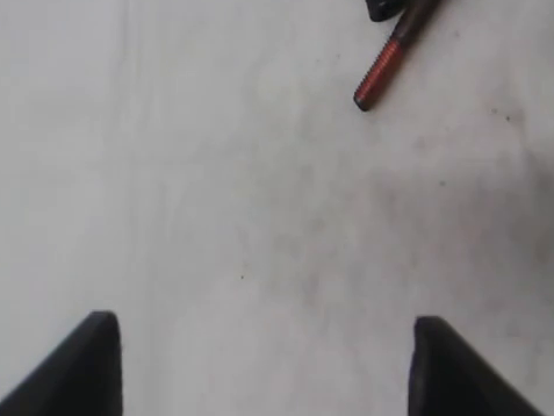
Of the loose red-threaded bolt at pixel (x=417, y=16) and the point at (x=484, y=396), which has the smaller depth? Answer: the point at (x=484, y=396)
what depth is the point at (x=540, y=328) at
Measure in centimetres. Answer: approx. 19.9cm
Taking depth into account, what's the distance between the loose red-threaded bolt at pixel (x=417, y=16) and the point at (x=445, y=116) (centimetres)? Answer: approx. 3.6cm
What's the distance between the point at (x=103, y=136) and the point at (x=152, y=235) (centimetres)? Answer: approx. 5.3cm
